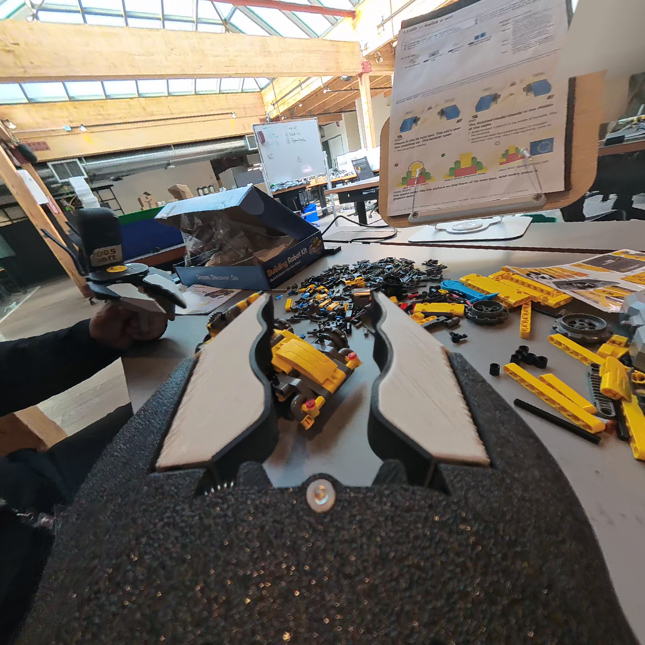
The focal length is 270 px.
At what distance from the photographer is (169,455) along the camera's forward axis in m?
0.062

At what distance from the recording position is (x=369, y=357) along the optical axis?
29.2 centimetres

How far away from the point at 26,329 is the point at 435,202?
4907 mm

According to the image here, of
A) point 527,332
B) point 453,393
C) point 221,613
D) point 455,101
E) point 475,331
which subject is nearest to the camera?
point 221,613

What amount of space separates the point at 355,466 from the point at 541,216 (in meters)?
1.069

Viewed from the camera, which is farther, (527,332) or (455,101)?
(455,101)

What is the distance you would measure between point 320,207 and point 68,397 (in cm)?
443.4

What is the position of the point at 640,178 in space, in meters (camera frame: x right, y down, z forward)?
(1.374, -0.621, 1.168)

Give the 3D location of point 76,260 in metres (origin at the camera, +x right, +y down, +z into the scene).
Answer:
(-3.281, -0.826, 3.608)

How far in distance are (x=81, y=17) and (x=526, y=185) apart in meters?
7.060

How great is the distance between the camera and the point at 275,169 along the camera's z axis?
10.278 ft

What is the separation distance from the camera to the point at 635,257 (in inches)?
13.93

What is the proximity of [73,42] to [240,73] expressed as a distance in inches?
90.91

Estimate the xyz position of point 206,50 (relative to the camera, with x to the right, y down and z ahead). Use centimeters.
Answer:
(-189.6, -442.9, 440.8)

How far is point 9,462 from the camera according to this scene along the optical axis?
33.8cm

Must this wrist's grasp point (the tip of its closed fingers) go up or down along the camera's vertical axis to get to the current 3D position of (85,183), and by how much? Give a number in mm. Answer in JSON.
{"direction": "up", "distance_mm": 1869}

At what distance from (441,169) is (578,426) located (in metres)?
0.495

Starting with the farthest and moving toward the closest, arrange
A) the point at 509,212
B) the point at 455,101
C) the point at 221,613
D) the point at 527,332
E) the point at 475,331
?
1. the point at 455,101
2. the point at 509,212
3. the point at 475,331
4. the point at 527,332
5. the point at 221,613

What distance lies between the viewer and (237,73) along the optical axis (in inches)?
186.72

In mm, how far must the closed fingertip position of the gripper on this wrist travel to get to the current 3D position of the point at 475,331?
217

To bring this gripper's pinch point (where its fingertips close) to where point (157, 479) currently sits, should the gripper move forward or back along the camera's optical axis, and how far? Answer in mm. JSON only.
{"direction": "back", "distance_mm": 95}

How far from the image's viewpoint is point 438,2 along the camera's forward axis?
4.358 metres

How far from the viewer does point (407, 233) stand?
2.370ft

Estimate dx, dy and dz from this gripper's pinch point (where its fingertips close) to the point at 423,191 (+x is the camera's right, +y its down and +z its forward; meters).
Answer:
(0.197, -0.241, 0.377)

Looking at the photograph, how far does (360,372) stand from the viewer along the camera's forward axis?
274 mm

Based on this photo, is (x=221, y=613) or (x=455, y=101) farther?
(x=455, y=101)

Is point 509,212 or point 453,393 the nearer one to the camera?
point 453,393
